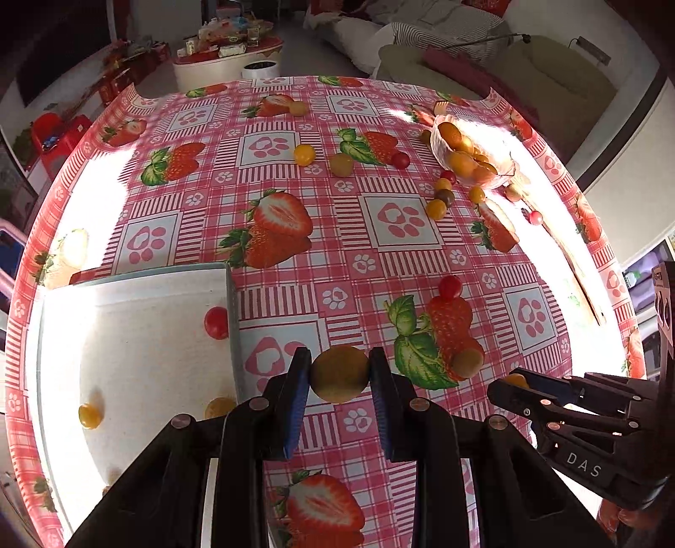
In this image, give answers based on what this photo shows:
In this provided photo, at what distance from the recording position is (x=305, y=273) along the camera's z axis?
20.8cm

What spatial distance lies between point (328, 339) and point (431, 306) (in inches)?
3.63

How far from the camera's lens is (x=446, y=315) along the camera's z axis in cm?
21.0

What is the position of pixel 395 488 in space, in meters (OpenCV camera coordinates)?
(0.040, 0.148, 0.146)

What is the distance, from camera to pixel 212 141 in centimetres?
26.8

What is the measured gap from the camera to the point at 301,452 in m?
0.152

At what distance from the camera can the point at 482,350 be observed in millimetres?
200

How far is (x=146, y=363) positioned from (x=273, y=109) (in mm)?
361

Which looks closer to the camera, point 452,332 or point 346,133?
point 452,332

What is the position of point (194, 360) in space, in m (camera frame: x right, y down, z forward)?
(-0.106, 0.053, 0.163)

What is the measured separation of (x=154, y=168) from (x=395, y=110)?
376 mm

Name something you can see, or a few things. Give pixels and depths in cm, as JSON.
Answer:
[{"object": "white tray", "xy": [139, 362], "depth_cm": 15.2}, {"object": "red tomato", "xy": [216, 323], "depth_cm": 16.3}, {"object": "yellow-green tomato", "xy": [340, 374], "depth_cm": 10.5}]

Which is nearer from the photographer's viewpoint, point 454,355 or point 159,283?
point 159,283

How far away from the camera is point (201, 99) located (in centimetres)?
31.8

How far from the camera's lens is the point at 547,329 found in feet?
0.721

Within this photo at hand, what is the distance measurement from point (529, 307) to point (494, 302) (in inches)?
2.16

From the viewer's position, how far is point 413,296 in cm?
21.3

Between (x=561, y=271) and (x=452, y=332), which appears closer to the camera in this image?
(x=452, y=332)
